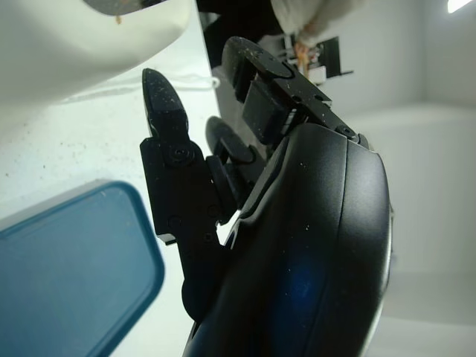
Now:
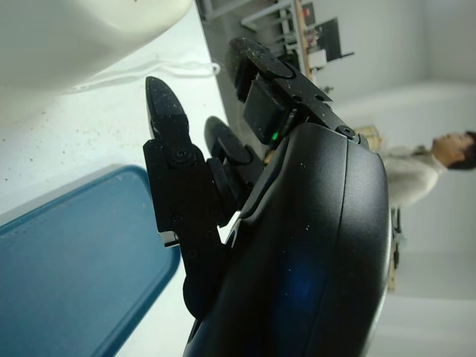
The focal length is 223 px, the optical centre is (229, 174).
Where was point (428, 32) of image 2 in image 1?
[426, 55]
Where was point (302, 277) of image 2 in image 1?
on the gripper
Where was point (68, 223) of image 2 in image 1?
[42, 243]
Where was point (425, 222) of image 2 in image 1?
[417, 241]
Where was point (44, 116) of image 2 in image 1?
[26, 128]
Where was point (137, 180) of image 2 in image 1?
[123, 196]
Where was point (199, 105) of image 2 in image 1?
[196, 117]
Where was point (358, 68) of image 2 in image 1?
[357, 87]
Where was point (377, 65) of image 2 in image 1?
[376, 84]
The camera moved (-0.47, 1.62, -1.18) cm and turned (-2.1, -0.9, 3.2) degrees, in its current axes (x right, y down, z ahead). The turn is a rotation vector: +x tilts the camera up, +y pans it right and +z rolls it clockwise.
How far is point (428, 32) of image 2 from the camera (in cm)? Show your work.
Same point in image 1: (426, 55)
Lens distortion: too large to triangulate
Depth by eye ≈ 283.6 cm
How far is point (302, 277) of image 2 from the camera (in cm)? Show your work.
Same point in image 1: it moves with the camera, so can't triangulate
Depth by eye ≈ 5.4 cm
